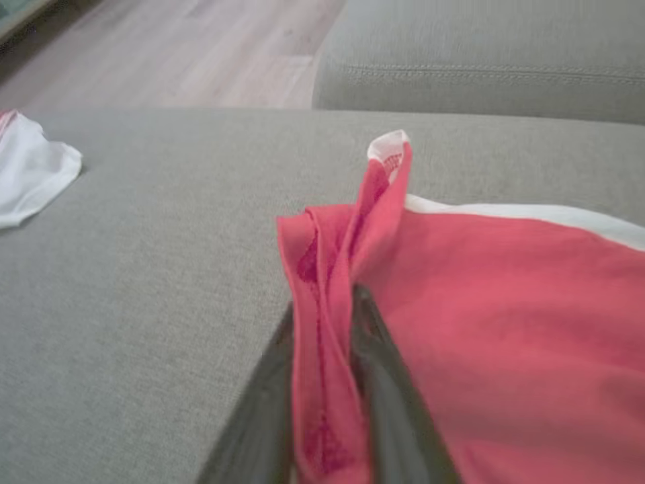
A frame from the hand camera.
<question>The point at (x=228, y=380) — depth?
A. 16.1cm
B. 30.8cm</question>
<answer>A</answer>
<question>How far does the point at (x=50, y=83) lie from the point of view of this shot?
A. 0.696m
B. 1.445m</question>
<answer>B</answer>
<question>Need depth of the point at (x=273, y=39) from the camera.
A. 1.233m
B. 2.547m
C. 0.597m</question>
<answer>A</answer>
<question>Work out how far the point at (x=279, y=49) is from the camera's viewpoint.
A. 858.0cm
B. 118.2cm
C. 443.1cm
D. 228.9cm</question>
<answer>B</answer>
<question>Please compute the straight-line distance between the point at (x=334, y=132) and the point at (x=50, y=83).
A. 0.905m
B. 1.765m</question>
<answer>B</answer>
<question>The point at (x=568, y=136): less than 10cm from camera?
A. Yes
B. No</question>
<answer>B</answer>
